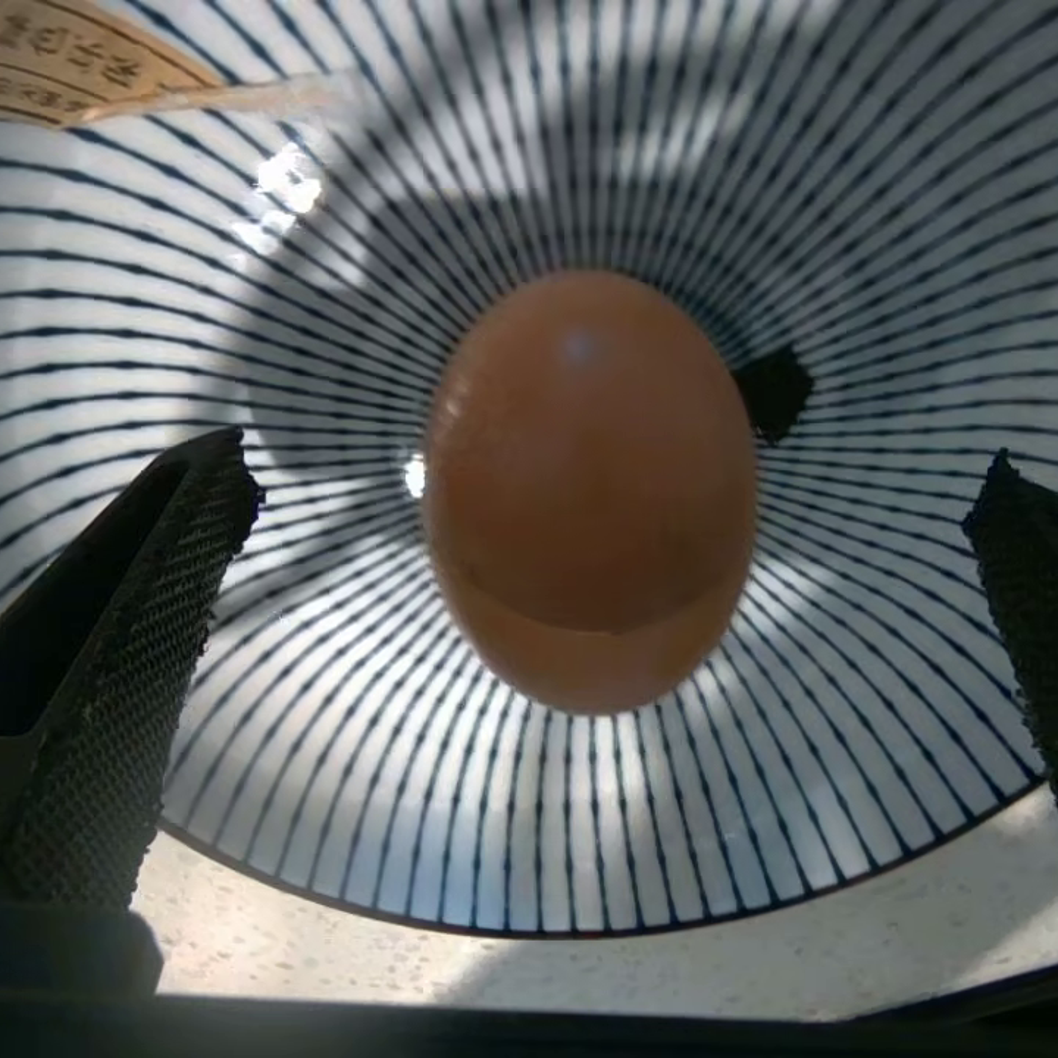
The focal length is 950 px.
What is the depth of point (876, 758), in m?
0.17
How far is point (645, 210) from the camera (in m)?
0.12
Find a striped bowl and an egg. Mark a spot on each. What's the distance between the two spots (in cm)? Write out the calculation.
Striped bowl: pixel (1046, 222), depth ≈ 12.4 cm
Egg: pixel (592, 487), depth ≈ 10.8 cm
Gap across the image ≈ 7.1 cm
Depth gap = 12.4 - 10.8 = 1.6 cm
Distance = √(gap across the image² + depth gap²) = √(7.1² + 1.6²) = 7.3 cm
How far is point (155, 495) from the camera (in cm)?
10.7
